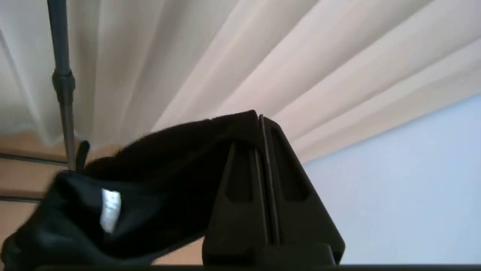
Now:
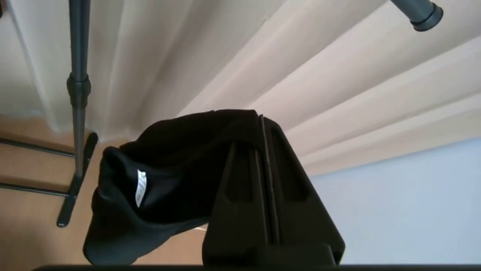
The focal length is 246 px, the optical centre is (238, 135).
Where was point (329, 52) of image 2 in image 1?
[293, 36]
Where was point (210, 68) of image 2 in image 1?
[187, 62]
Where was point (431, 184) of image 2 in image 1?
[407, 155]
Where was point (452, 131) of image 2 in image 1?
[419, 102]
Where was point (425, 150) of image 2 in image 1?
[400, 124]
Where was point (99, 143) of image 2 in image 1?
[91, 151]
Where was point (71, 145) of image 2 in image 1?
[64, 154]
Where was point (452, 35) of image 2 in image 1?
[397, 10]
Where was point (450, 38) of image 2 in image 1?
[397, 13]
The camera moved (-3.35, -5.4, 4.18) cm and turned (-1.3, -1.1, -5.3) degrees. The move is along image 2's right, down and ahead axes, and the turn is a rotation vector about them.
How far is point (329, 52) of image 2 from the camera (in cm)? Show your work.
Match in image 1: (293, 36)
Lens distortion: small
With the camera's turn undone = (293, 36) rotated by (1.3, 1.1, 5.3) degrees = (308, 35)
Parallax in x = 308 - 329 = -21 px
Pixels from centre = 308 - 238 = 70 px
Depth = (focal length × move right - pixels from centre × move ahead) / parallax = (246 × (-3.35) - 70 × 4.18) / (-21) = (-824.1 - 292.6) / (-21) = -1116.7 / (-21) = 53.2 cm
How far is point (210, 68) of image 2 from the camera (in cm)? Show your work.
Match in image 1: (187, 62)
Lens distortion: small
With the camera's turn undone = (187, 62) rotated by (1.3, 1.1, 5.3) degrees = (199, 52)
Parallax in y = 52 - 68 = -16 px
Pixels from centre = 52 - 135 = -83 px
Depth = (focal length × move down - pixels from centre × move ahead) / parallax = (246 × (-5.4) - (-83) × 4.18) / (-16) = (-1328.4 - (-346.94)) / (-16) = -981.46 / (-16) = 61.3 cm
